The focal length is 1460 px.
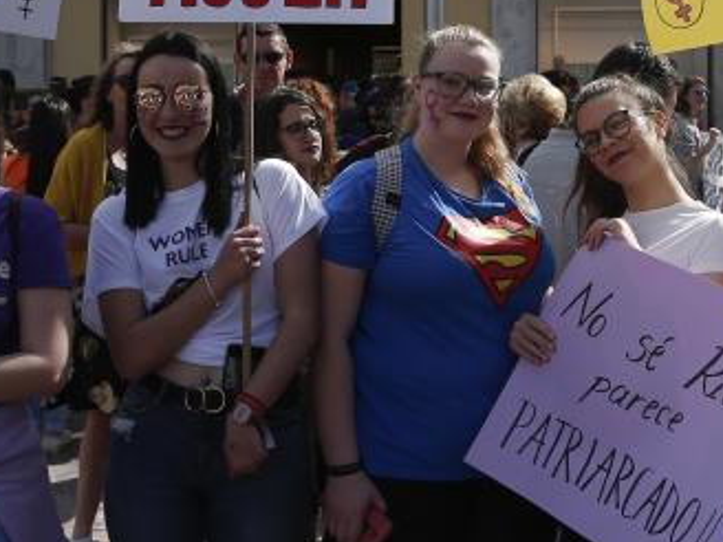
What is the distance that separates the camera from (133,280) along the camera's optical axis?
3451 mm

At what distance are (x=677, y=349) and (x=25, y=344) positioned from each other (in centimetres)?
142

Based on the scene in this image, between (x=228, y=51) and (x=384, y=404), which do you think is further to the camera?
(x=228, y=51)

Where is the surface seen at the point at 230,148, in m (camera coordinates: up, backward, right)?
(0.30, -3.60, -0.31)

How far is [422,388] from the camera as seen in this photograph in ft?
10.8

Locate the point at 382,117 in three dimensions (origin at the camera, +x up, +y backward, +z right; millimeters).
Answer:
(1065, -10195, 146)

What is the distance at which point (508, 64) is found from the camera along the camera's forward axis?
63.3 ft

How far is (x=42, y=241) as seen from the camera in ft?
10.7

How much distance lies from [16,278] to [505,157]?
1.13m

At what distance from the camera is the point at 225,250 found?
11.0ft

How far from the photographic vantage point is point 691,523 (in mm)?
3182

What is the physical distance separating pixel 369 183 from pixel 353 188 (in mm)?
37

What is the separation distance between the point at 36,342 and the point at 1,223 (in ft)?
0.87

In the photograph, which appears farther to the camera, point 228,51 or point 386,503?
point 228,51

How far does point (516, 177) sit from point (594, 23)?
16.4 m

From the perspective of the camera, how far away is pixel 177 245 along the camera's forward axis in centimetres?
346

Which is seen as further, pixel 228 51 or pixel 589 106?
pixel 228 51

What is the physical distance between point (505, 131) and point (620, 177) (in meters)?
2.21

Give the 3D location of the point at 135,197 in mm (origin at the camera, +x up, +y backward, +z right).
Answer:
(176, -3523, -522)

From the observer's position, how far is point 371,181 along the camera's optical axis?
10.9ft

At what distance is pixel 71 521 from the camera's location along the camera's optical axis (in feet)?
21.8
